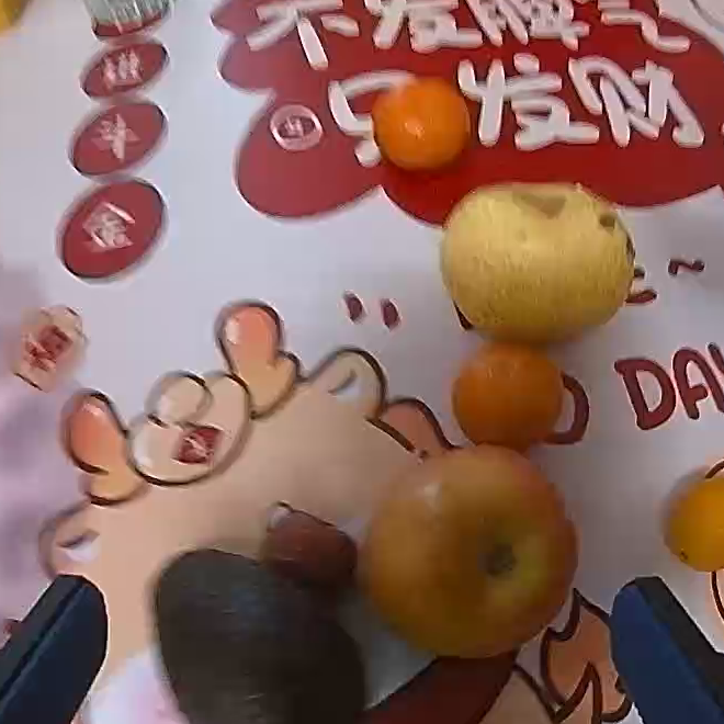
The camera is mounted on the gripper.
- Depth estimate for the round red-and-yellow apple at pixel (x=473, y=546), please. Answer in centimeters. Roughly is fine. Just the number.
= 18
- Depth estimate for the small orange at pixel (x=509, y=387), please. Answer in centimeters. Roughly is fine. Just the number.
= 22
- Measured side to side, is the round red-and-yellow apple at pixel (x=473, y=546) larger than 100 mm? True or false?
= false
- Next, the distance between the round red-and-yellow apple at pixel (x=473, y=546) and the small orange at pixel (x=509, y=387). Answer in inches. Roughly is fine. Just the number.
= 3
